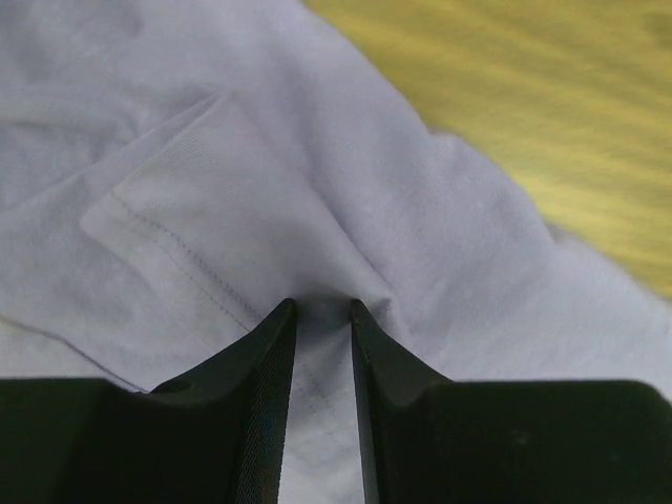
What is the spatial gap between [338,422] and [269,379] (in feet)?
0.250

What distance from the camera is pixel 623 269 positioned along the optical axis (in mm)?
158

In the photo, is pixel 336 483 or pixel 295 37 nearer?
pixel 295 37

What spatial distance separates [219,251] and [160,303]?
0.027m

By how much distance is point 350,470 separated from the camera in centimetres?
17.0

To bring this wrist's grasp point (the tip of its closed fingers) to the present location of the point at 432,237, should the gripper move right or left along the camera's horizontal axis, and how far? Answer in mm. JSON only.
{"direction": "right", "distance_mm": 39}

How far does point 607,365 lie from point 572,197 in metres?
0.073

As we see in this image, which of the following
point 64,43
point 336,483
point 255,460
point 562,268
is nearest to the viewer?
point 255,460

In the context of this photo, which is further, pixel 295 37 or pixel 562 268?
pixel 562 268

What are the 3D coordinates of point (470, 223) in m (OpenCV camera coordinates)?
(0.047, -0.012, 0.145)

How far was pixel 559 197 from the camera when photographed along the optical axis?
148 mm

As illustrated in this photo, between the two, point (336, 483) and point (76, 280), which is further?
point (336, 483)

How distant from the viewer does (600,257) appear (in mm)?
155

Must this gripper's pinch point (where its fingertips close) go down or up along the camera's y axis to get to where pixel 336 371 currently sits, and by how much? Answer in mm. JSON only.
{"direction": "down", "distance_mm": 24}

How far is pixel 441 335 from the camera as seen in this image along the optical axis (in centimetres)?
15.4

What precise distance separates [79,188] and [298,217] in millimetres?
69

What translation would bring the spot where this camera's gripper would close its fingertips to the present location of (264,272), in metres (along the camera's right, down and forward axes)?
(-0.019, -0.013, -0.007)

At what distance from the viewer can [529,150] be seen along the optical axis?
0.143 metres

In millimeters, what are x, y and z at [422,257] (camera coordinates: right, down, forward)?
(30, 0, 146)

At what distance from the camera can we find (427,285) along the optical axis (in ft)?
0.488

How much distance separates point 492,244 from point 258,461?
10.7cm

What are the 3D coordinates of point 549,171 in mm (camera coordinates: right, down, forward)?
(75, -30, 145)

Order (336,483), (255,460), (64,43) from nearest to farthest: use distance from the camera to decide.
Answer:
(255,460) → (64,43) → (336,483)

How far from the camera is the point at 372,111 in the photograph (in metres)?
0.133

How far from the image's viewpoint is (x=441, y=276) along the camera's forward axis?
0.149 m

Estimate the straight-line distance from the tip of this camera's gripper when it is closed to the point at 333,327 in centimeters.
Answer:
0.8

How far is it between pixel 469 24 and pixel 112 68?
0.366ft
